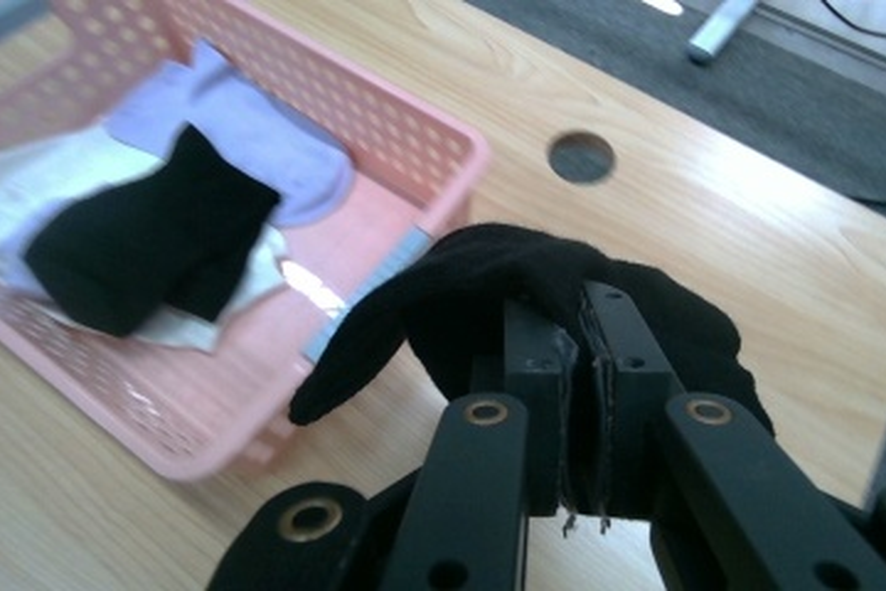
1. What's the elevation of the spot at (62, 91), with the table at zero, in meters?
Its height is 0.031 m.
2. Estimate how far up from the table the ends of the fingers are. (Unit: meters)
The drop is 0.201 m.
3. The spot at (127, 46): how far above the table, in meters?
Its height is 0.032 m.
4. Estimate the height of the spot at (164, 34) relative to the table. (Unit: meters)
It's 0.027 m up.
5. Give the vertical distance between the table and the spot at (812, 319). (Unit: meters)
It's 0.000 m up.
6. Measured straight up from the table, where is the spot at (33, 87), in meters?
It's 0.042 m up.
